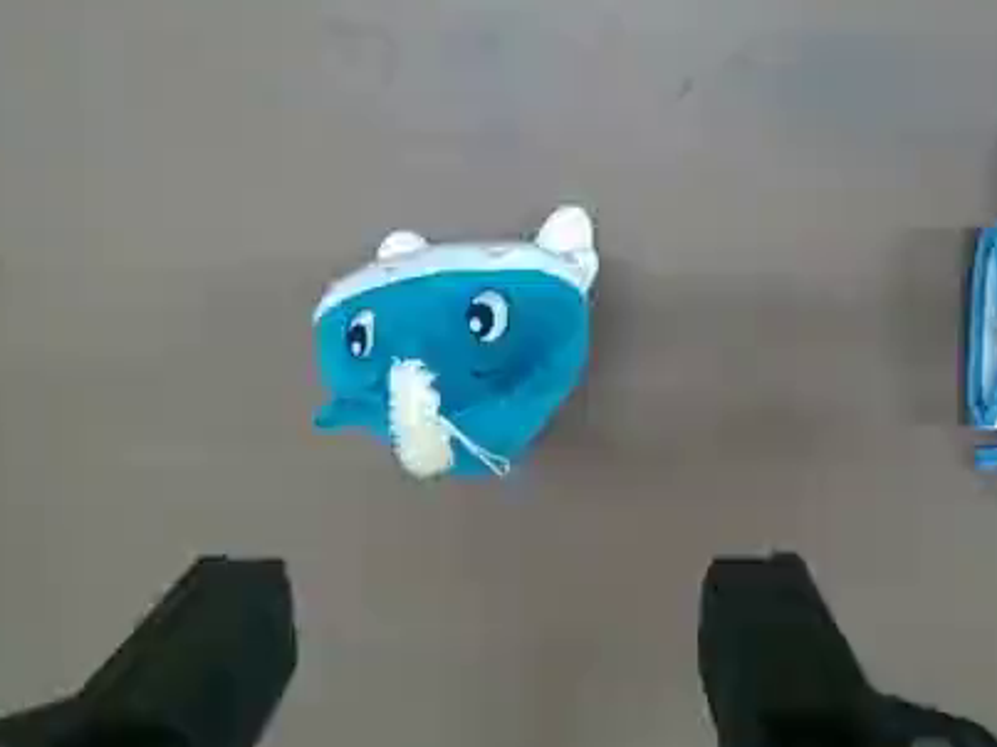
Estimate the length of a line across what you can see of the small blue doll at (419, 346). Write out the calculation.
Real size ≈ 13.2 cm
Endpoints: (317, 351), (586, 338)
Size in the image = √((586 − 317)² + (351 − 338)²) = 269 px
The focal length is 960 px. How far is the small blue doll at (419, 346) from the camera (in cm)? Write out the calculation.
Distance = focal length × real size / size in the image = 960 × 13.2 / 269 = 47.1 cm
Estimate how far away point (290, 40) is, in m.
0.60
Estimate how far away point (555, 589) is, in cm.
64.9
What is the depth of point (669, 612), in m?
0.65
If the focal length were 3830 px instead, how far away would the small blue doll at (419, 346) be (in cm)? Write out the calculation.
Distance = focal length × real size / size in the image = 3830 × 13.2 / 269 = 187.9 cm
